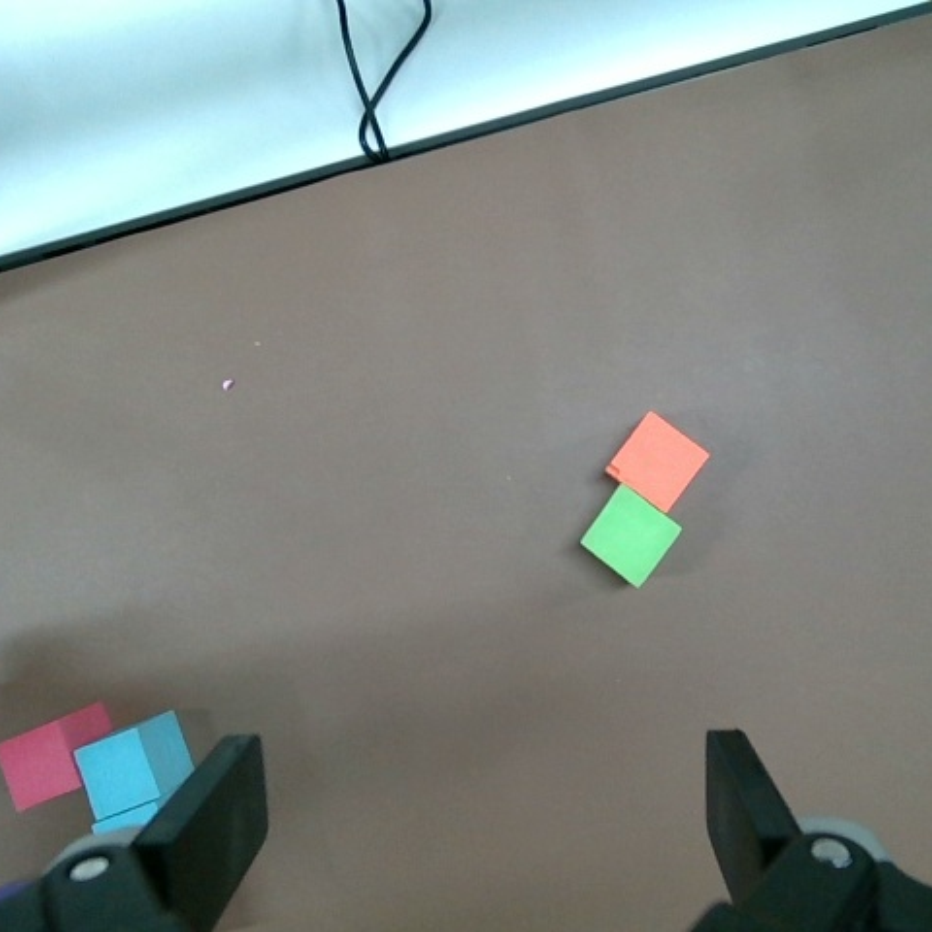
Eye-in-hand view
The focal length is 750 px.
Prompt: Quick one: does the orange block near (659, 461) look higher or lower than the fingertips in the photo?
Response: higher

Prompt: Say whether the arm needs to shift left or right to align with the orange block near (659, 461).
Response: right

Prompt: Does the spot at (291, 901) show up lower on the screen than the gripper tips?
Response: yes

